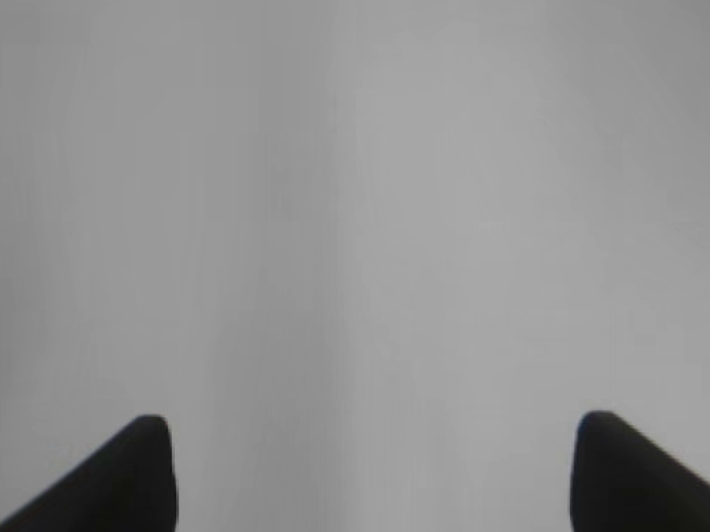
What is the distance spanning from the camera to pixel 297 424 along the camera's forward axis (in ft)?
1.289

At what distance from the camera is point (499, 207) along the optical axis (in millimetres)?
420

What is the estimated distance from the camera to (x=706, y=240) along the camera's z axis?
16.12 inches

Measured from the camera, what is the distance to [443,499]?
38.0 cm

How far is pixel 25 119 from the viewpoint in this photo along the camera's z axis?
1.464 ft

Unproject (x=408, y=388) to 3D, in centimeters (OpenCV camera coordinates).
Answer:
(3.1, 7.1, 39.6)

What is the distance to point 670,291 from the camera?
403 millimetres

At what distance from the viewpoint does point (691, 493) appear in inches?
3.43

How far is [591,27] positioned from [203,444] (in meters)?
0.355

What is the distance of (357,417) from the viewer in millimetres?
393

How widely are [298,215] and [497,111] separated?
142mm

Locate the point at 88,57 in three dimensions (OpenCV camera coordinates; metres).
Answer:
(-0.176, -0.138, 0.455)

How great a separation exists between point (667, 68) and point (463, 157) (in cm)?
14.2

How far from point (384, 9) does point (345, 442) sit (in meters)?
0.280

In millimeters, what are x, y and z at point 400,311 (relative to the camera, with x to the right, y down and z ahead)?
(27, 27, 407)

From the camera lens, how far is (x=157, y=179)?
0.433 metres

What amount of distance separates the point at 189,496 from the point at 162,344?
88mm

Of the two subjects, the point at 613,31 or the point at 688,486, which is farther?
the point at 613,31

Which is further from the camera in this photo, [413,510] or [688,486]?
[413,510]

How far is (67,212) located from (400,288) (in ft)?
0.700
